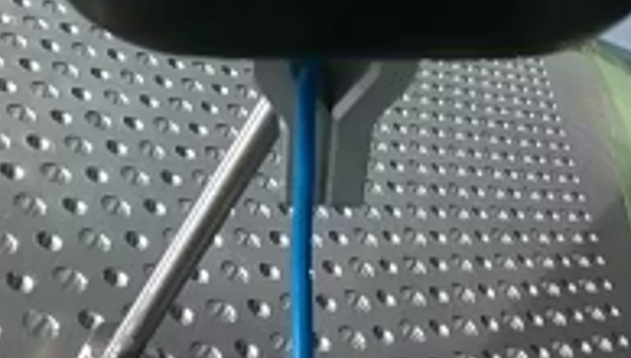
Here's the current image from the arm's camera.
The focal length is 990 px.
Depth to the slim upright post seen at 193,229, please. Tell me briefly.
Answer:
The slim upright post seen at 193,229 sits about 21.3 centimeters away.
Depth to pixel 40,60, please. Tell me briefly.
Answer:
Pixel 40,60 sits about 33.1 centimeters away.
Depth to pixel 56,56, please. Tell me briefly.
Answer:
Pixel 56,56 sits about 33.8 centimeters away.
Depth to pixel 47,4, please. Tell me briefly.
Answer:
Pixel 47,4 sits about 36.9 centimeters away.
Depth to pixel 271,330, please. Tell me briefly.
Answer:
Pixel 271,330 sits about 27.8 centimeters away.
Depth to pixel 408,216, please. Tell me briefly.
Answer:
Pixel 408,216 sits about 38.0 centimeters away.
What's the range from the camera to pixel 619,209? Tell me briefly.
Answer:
Estimated at 51.5 centimeters.
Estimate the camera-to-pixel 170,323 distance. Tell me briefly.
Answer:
That's 25.8 centimeters.
